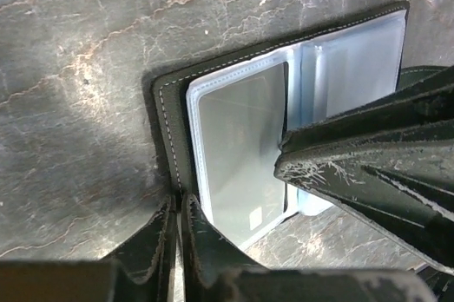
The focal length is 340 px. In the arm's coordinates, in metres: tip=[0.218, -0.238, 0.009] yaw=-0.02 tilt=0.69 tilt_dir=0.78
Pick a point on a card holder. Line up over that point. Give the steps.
Card holder: at (227, 107)
Spot straight below the gripper: (172, 200)
Offset right in the picture ~ 0.023 m
Offset up in the picture ~ 0.041 m
Picture right, in the arm's axes = (cos(yaw), sin(yaw)) = (cos(-0.02), sin(-0.02)) = (1.000, -0.020)
Picture up, in the arm's axes = (-sin(yaw), cos(yaw)) = (0.020, 1.000)
Move = offset right * picture right + offset up * picture up = 0.023 * (1.000, -0.020) + 0.041 * (0.020, 1.000) = (0.024, 0.041) m
Goal = tip + move = (0.218, -0.238) + (0.024, 0.041) = (0.242, -0.197) m
Length of the move = sqrt(0.024**2 + 0.041**2) = 0.048 m
Lined up before the move (within 0.02 m)? 0.048 >= 0.02, so no
